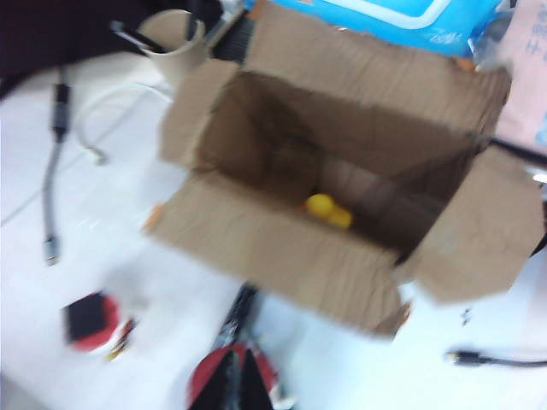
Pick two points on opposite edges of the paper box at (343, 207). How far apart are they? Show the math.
Real size ≈ 19.9 cm
Opposite edges: (314, 309), (391, 45)
Apparent size = √((391 - 314)² + (309 - 45)²) = 275 px
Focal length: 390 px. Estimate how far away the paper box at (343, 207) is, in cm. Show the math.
Distance = focal length · real size / apparent size = 390 · 19.9 / 275 = 28.2 cm
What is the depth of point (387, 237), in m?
0.377
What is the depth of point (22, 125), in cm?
54.1
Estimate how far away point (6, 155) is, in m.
0.519
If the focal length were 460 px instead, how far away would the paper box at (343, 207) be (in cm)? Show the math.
Distance = focal length · real size / apparent size = 460 · 19.9 / 275 = 33.3 cm
